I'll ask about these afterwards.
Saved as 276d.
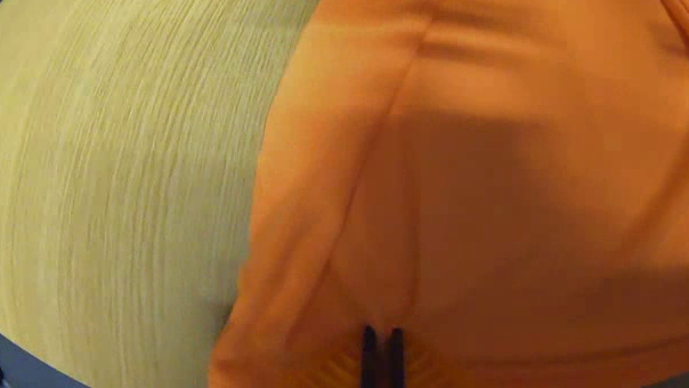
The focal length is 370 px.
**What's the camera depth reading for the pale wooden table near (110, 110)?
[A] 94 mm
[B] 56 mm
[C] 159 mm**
[C] 159 mm

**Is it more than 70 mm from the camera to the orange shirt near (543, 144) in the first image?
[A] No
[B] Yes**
[B] Yes

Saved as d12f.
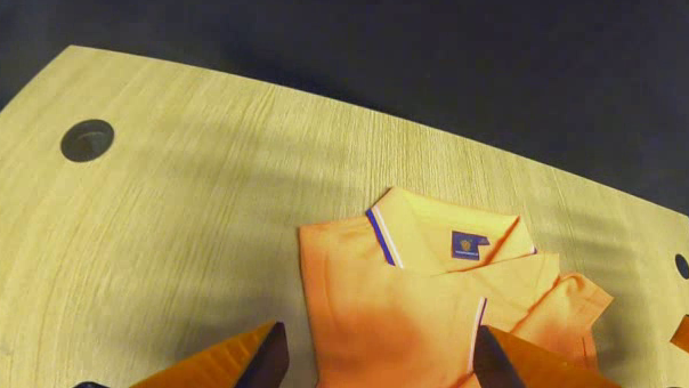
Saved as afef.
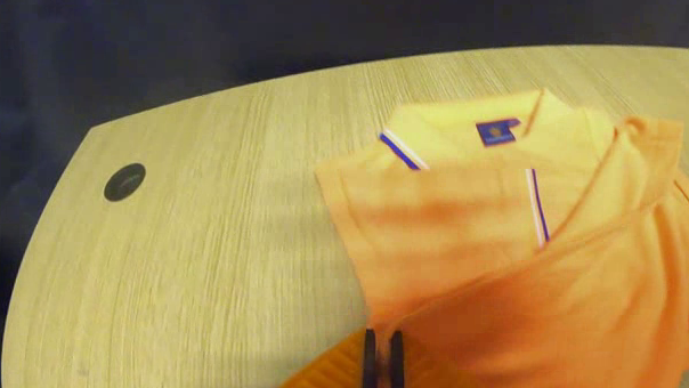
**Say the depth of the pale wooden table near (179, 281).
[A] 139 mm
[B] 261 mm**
[B] 261 mm

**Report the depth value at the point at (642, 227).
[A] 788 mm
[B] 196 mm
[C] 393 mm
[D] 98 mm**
[B] 196 mm

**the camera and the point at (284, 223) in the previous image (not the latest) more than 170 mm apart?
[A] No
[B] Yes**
[B] Yes

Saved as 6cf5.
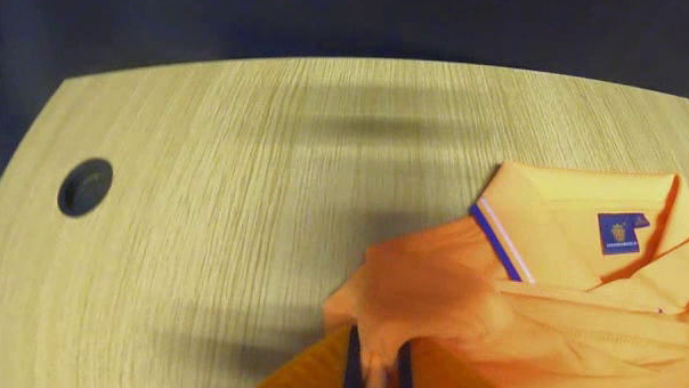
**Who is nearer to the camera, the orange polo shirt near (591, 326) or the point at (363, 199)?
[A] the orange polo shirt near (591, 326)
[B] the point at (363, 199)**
[A] the orange polo shirt near (591, 326)

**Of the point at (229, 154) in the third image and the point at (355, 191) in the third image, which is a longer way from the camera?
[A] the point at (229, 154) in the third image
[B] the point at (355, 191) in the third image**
[A] the point at (229, 154) in the third image

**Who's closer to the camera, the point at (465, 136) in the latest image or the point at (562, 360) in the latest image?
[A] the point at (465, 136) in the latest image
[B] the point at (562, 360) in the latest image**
[B] the point at (562, 360) in the latest image

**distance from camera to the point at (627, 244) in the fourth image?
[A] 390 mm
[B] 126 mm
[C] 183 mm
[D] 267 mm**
[C] 183 mm

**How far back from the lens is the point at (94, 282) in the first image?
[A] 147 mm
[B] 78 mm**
[A] 147 mm

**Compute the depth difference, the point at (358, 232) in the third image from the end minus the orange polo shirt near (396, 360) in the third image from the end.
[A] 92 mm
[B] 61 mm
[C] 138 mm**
[B] 61 mm

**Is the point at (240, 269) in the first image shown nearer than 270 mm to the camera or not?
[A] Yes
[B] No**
[A] Yes

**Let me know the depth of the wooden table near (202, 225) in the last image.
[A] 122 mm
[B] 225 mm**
[B] 225 mm

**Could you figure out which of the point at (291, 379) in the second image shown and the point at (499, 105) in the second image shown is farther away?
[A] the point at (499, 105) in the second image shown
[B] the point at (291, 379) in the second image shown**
[A] the point at (499, 105) in the second image shown

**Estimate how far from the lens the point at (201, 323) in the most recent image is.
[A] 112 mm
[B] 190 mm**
[B] 190 mm

